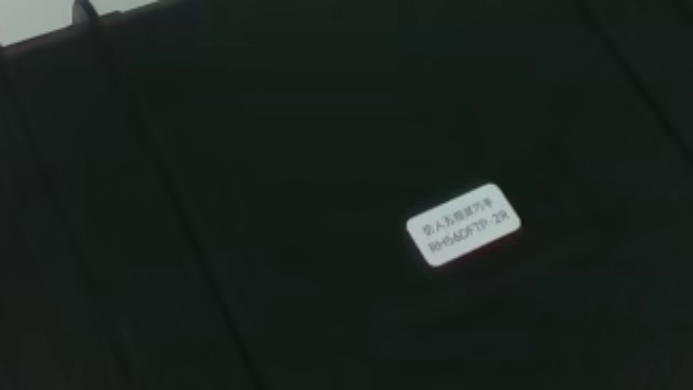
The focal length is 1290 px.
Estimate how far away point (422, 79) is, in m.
0.370
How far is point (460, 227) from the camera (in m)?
0.344
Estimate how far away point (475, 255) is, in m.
0.341
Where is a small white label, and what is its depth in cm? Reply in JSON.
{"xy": [477, 219], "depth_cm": 34.6}
